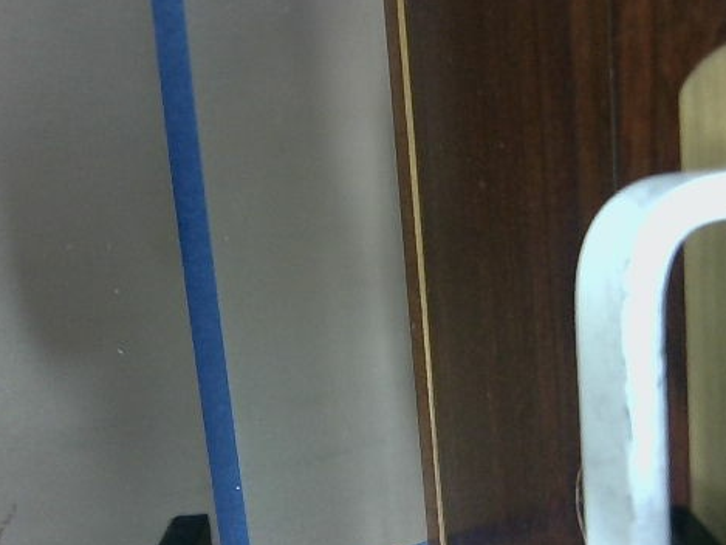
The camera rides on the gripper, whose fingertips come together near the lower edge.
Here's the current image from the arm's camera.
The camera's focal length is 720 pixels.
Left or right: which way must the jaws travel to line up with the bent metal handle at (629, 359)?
right
